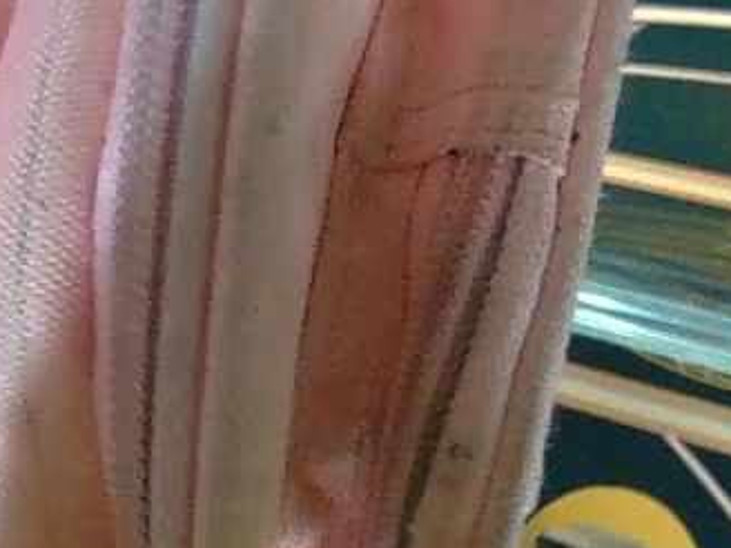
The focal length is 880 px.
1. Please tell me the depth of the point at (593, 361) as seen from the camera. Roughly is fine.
The camera is 92 centimeters from the point at (593, 361).
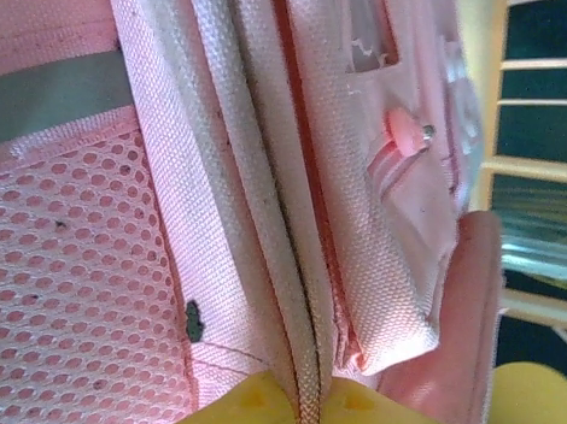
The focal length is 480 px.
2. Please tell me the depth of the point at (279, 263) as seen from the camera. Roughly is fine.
The camera is 8 centimeters from the point at (279, 263).
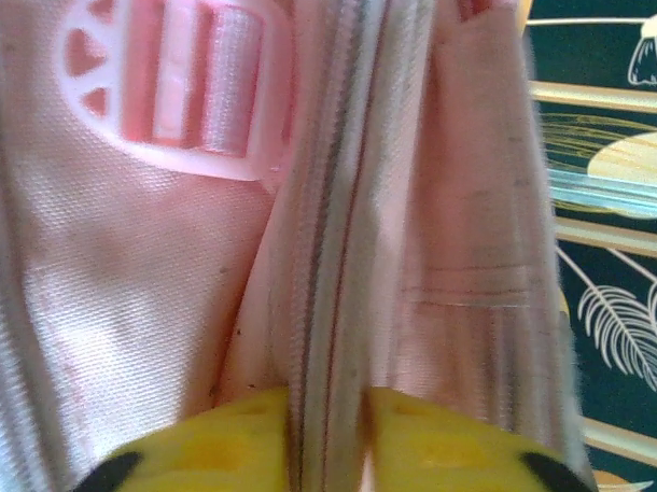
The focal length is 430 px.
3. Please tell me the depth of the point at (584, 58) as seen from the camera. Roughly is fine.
The camera is 54 centimeters from the point at (584, 58).
